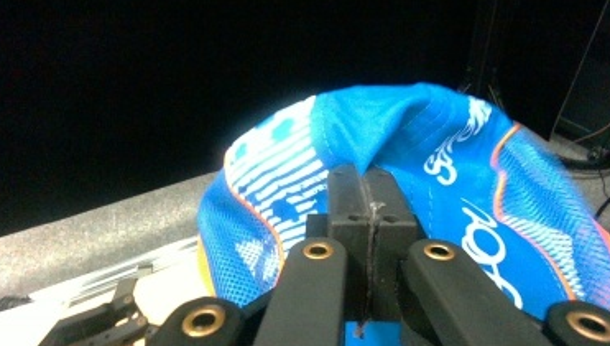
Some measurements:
Prompt: Which object lies further away from the lens, pixel (441, 60) or pixel (165, 93)?
Response: Pixel (441, 60)

Prompt: For pixel (122, 111) and pixel (523, 56), whose distance to the camera is larger?
Response: Pixel (523, 56)

Prompt: closer to camera: pixel (576, 28) or pixel (84, 112)?
Response: Pixel (84, 112)

